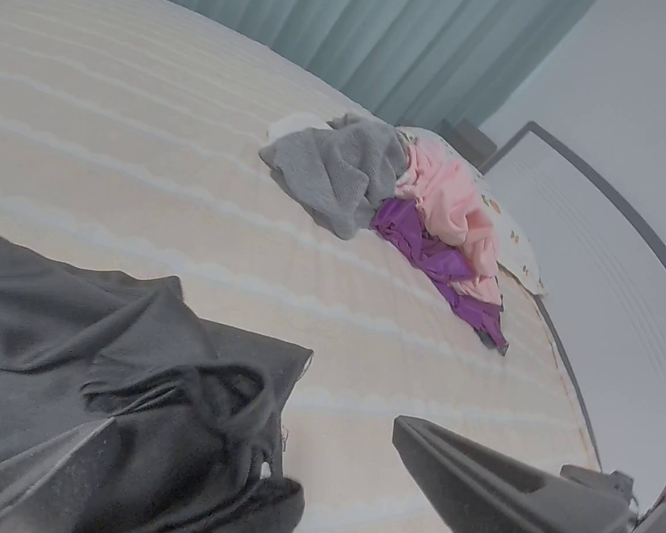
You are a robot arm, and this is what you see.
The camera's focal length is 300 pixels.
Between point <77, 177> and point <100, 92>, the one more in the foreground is point <77, 177>.
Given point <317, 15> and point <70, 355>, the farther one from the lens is point <317, 15>.
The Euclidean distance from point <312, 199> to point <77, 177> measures 8.7 in.
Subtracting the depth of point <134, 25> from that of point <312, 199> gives -4.0 in.
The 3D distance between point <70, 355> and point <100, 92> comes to 11.5 in.
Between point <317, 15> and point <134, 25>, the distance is 38.9 in.
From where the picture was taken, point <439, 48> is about 49.1 in away.
